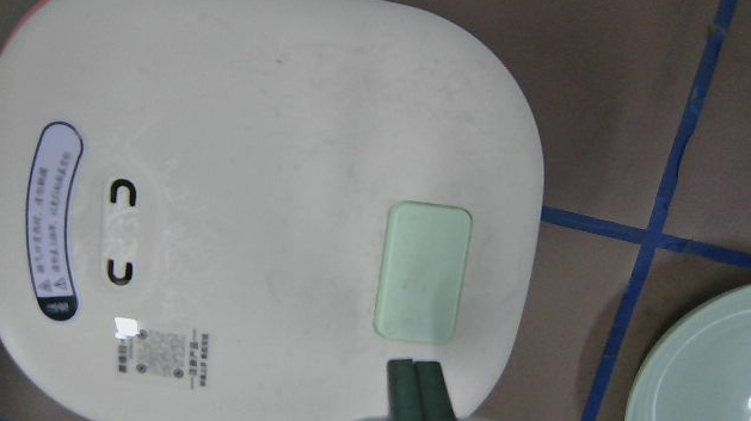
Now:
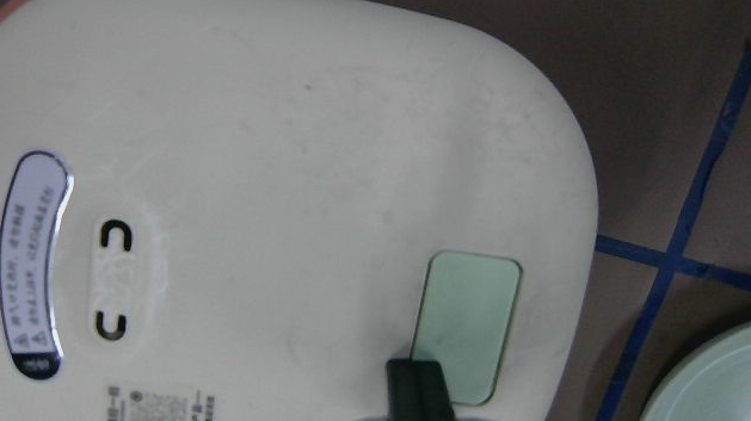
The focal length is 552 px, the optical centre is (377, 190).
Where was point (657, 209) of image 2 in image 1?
[635, 189]
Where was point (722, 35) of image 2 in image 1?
[686, 24]
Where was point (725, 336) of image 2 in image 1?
[706, 306]
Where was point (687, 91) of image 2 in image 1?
[656, 77]
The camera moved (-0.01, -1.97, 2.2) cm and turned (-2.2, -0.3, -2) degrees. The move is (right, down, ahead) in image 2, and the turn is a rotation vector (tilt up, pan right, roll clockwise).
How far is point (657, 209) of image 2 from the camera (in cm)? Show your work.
Match in image 1: (635, 189)
Lens distortion: small
With the camera's turn undone = (635, 189) rotated by (2.2, 0.3, 2) degrees = (639, 177)
Disparity in y = 177 - 209 = -32 px
Pixels from centre = 177 - 190 = -13 px
Depth = (focal length * move down - pixels from centre * move ahead) / disparity = (552 * (-1.97) - (-13) * 2.2) / (-32) = (-1087.44 - (-28.6)) / (-32) = -1058.84 / (-32) = 33.1 cm
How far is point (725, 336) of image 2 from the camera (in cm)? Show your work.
Match in image 1: (706, 306)
Lens distortion: small
With the camera's turn undone = (706, 306) rotated by (2.2, 0.3, 2) degrees = (704, 296)
Disparity in y = 296 - 336 = -40 px
Pixels from centre = 296 - 190 = 106 px
Depth = (focal length * move down - pixels from centre * move ahead) / disparity = (552 * (-1.97) - 106 * 2.2) / (-40) = (-1087.44 - 233.2) / (-40) = -1320.64 / (-40) = 33.0 cm
